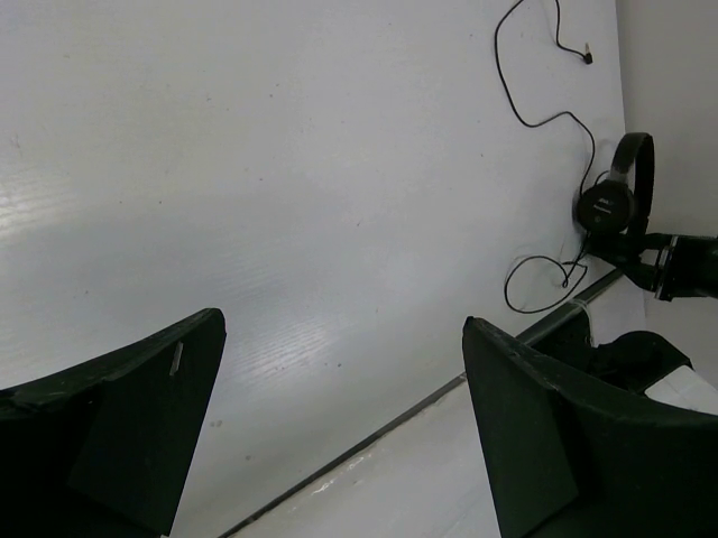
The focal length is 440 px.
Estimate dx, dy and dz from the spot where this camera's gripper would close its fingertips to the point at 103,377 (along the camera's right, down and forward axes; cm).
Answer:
(-4.5, 0.4, -6.2)

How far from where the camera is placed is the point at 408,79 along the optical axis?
0.407 metres

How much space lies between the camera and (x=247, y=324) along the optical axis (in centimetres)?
32.6

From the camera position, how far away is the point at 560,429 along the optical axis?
0.253 ft

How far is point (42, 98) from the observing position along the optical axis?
0.244 metres

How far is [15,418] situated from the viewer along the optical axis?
0.203ft

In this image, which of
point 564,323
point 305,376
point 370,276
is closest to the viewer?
point 305,376

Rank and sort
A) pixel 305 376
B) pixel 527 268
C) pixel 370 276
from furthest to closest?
pixel 527 268
pixel 370 276
pixel 305 376

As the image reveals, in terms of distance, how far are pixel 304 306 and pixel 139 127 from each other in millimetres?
171

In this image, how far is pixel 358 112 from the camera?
0.375 meters

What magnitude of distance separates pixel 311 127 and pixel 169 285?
162mm

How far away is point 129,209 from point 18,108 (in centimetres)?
7.5

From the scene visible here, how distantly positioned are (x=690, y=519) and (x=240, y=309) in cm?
29.8

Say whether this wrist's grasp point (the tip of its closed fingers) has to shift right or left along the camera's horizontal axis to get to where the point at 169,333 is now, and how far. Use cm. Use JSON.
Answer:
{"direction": "left", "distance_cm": 4.6}

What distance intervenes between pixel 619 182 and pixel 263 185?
1.543 ft

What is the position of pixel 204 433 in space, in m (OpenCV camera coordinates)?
(-0.110, 0.114, 0.311)

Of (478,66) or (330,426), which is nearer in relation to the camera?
(330,426)

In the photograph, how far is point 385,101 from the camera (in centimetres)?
39.2

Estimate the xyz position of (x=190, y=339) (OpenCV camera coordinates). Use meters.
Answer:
(-0.048, 0.019, 0.125)

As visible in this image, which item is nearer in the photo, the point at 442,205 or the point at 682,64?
the point at 442,205

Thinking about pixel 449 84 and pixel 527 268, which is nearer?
pixel 449 84

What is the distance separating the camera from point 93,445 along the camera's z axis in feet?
0.261

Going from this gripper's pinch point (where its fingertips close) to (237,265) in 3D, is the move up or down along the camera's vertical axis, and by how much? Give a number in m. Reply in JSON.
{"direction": "up", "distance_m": 0.022}

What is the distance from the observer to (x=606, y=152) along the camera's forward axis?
0.648 m

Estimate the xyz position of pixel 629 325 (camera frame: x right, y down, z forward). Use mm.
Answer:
(441, 85, 711)

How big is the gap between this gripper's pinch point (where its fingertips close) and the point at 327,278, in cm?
21.8

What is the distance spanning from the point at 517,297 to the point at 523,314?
0.085 ft
